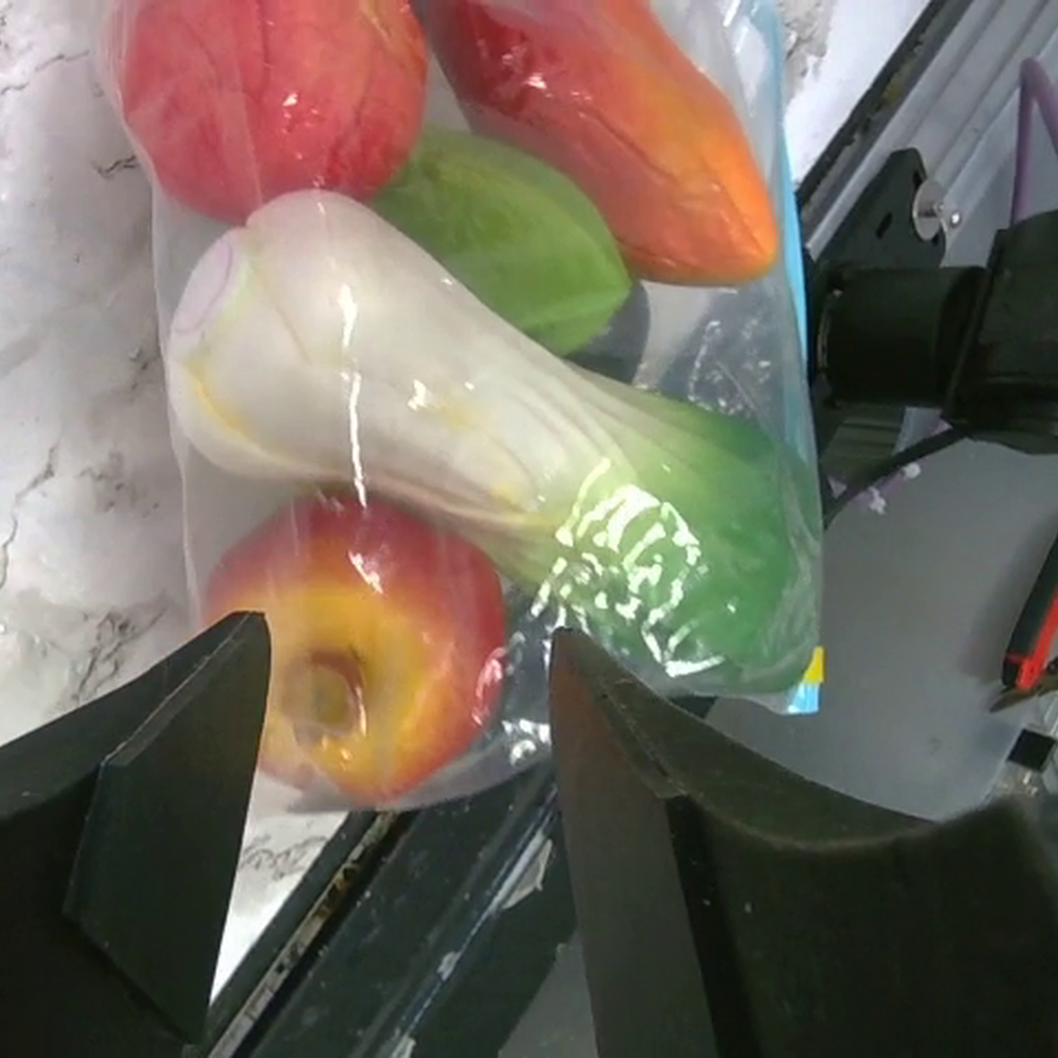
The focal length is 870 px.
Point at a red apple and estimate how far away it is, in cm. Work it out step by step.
Pixel: (380, 605)
Edge pixels: (312, 499), (423, 778)
Size in the image = √((423 − 312)² + (778 − 499)²) = 300 px
Physical size ≈ 6.6 cm
Distance from the camera = focal length × physical size ÷ size in the image = 870 × 6.6 ÷ 300 = 19.1 cm
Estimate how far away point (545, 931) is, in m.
0.386
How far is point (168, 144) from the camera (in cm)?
17.5
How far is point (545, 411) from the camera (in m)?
0.195
